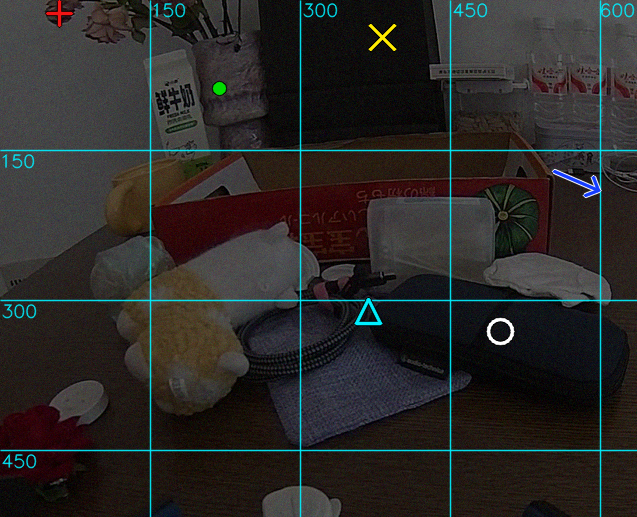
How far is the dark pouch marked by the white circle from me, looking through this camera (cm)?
25.2
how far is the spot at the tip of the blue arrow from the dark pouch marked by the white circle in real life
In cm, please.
42.5
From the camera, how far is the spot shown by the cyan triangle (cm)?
32.5
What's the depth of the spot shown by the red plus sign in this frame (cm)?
75.0
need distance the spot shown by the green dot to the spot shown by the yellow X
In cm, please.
26.4
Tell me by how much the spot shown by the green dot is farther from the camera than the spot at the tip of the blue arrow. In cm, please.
22.5
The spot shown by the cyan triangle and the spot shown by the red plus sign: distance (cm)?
79.7
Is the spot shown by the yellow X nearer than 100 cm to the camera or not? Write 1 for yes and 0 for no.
1
